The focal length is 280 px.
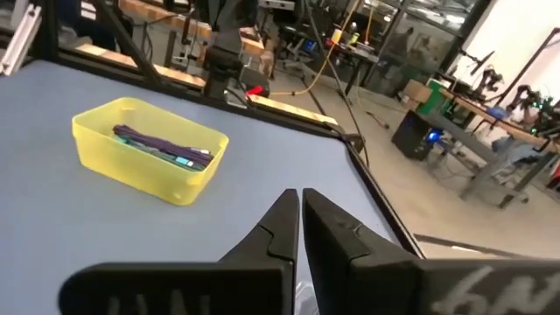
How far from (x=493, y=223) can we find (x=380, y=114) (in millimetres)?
2321

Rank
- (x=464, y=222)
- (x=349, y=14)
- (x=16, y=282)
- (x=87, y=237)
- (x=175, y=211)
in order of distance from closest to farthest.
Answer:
(x=16, y=282)
(x=87, y=237)
(x=175, y=211)
(x=464, y=222)
(x=349, y=14)

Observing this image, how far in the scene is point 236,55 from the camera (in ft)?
2.102

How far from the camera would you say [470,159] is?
10.446 ft

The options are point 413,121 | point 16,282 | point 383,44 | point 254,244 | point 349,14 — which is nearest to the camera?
point 254,244

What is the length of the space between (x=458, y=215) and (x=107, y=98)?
9.254 ft

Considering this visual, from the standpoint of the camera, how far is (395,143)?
349.1 centimetres

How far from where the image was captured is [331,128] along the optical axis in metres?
0.810

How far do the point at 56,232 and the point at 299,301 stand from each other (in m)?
0.262

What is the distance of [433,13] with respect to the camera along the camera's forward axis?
14.371ft

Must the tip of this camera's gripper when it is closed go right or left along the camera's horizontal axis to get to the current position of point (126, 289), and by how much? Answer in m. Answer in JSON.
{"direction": "left", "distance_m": 0.029}

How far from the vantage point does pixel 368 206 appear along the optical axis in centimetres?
54.9

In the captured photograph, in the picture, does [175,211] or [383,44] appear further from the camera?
[383,44]

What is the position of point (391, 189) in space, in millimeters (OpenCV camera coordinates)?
(997, 303, 2492)

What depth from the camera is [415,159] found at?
3337 mm

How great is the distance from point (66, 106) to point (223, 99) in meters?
0.318

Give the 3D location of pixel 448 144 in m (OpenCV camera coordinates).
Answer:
(2.001, -0.119, 3.316)

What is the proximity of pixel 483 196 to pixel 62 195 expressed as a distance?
12.090 ft

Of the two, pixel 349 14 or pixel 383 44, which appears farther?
pixel 383 44

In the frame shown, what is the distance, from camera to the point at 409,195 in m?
2.502

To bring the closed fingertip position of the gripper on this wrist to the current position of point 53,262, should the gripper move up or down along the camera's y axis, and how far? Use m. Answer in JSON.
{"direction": "down", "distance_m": 0.084}

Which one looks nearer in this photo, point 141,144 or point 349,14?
point 141,144

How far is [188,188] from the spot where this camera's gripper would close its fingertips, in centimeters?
29.1

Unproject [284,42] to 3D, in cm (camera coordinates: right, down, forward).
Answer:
(10.3, -178.2, 448.9)

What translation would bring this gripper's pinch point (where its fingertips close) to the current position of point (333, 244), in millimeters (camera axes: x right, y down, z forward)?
(3, 3, -41)

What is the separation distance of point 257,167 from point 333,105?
3680mm

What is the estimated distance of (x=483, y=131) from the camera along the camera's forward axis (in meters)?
3.079
